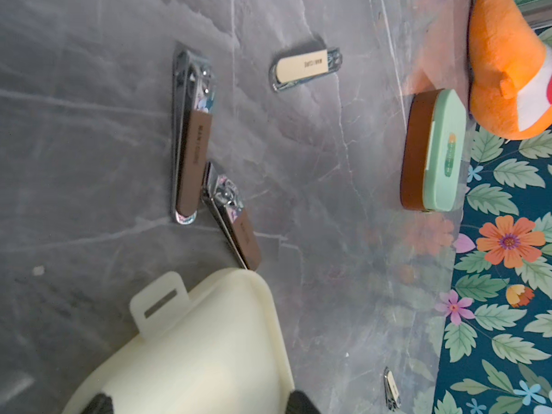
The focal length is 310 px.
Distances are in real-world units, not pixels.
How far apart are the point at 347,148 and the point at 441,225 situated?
0.34m

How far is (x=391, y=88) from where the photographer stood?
30.1 cm

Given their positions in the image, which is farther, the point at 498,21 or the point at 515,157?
the point at 515,157

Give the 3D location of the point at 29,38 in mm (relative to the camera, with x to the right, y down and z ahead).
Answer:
(-65, -42, 73)

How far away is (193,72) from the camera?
11.1cm

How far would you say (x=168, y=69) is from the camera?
110 mm

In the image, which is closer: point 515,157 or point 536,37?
point 536,37

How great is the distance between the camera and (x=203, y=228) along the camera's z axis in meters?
0.13

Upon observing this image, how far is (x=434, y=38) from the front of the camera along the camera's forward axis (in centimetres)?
39.6

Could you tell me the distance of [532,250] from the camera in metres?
0.67

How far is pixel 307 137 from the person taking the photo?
192mm

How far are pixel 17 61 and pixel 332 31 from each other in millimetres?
179

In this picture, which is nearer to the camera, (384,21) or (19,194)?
(19,194)

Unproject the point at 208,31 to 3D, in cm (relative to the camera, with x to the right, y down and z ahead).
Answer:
(-2.8, -6.5, 12.5)

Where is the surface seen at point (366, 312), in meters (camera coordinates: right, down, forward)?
(0.079, 0.091, 0.302)

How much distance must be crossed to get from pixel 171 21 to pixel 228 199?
6.4 centimetres

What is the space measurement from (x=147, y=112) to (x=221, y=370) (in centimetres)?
10.1

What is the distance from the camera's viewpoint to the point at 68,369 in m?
0.08

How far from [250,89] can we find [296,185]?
0.06 metres

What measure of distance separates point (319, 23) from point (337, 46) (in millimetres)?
24

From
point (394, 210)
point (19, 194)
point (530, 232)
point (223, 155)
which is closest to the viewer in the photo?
point (19, 194)

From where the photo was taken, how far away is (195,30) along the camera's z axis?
119 millimetres

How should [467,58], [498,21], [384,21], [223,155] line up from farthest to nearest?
[467,58] → [498,21] → [384,21] → [223,155]
